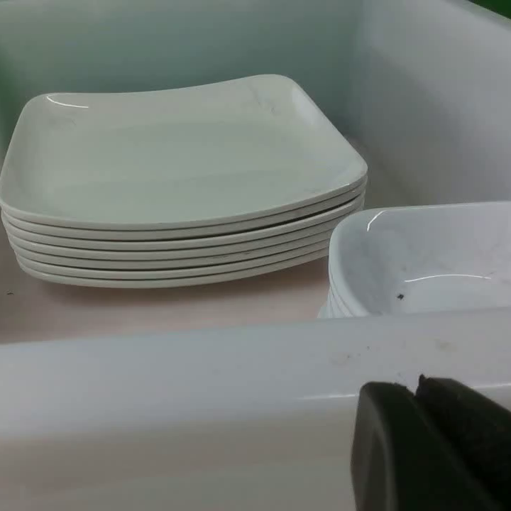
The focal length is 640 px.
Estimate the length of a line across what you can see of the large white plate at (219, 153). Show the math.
Real span ≈ 22.5 cm
Edge pixels: (3, 170), (346, 140)
Span in the image = √((346 − 3)² + (170 − 140)²) = 344 px
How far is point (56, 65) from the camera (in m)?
0.57
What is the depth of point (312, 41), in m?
0.57
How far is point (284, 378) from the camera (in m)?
0.14
